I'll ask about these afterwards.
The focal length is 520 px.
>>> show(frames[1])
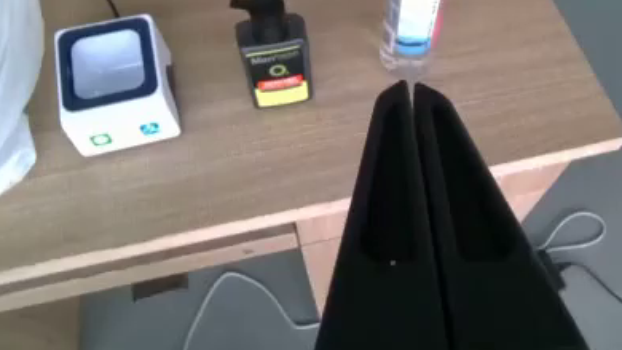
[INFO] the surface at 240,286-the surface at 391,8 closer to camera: The surface at 391,8
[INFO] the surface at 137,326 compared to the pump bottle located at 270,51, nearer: The pump bottle located at 270,51
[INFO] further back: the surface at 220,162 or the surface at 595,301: The surface at 595,301
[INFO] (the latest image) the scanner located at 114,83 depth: 52.3 cm
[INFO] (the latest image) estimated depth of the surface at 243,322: 116.4 cm
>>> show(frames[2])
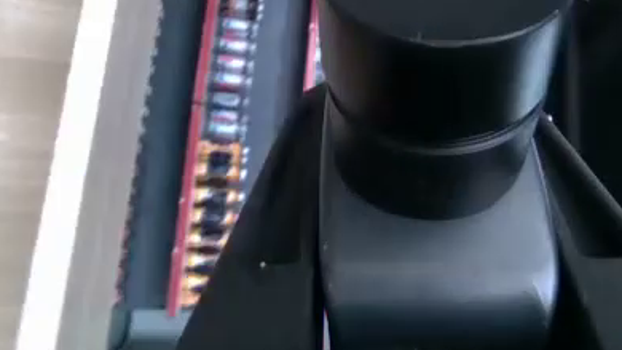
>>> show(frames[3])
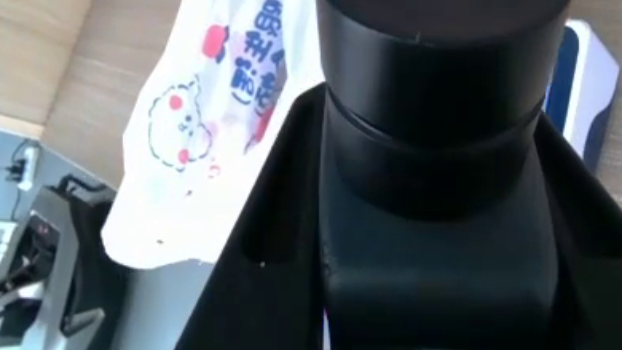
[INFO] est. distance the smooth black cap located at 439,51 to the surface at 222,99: 37.5 cm
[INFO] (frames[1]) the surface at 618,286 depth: 118.3 cm
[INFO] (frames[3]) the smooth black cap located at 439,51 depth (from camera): 5.6 cm
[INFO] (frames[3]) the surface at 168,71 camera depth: 42.1 cm
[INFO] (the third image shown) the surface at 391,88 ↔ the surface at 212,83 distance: 36.9 cm
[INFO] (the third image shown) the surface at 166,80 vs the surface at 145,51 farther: The surface at 145,51
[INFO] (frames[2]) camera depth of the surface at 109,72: 34.7 cm
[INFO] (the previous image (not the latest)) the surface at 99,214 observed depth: 36.4 cm
